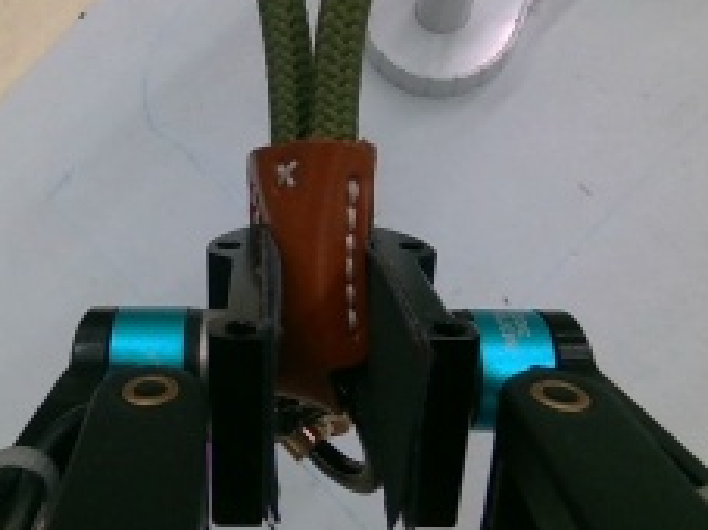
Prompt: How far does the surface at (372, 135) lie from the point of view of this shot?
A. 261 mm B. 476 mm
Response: A.

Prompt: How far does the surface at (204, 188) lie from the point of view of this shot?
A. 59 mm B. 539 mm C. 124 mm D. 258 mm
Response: D.

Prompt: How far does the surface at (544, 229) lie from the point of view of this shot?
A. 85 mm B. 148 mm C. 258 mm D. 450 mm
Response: C.

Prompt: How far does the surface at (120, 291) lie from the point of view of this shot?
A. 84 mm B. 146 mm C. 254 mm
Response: C.

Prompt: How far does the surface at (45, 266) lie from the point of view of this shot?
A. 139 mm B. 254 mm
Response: B.

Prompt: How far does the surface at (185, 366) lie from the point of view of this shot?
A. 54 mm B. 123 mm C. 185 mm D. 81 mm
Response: D.

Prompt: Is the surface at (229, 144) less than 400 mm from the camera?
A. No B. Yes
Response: B.

